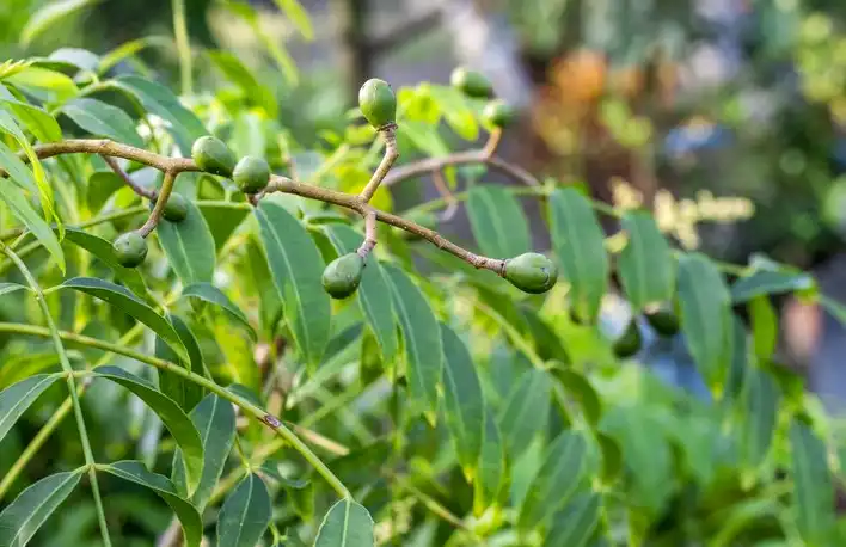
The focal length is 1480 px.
(1) How wide is the green unripe fruit near [532, 272], for grasping purposes in centimeters? Format: JSON
Solution: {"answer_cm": 1.7}
(2) How wide is the green leaflet near [296, 278], for grasping purposes in centimeters? Format: JSON
Solution: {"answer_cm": 2.3}
(3) Work out how far the green unripe fruit near [532, 272] is from the green leaflet near [296, 278]. Report lengths in centimeters. Format: JSON
Solution: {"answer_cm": 13.0}
(4) I'm curious how long the green leaflet near [296, 278] is. Report lengths in centimeters. Format: JSON
Solution: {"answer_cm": 7.9}
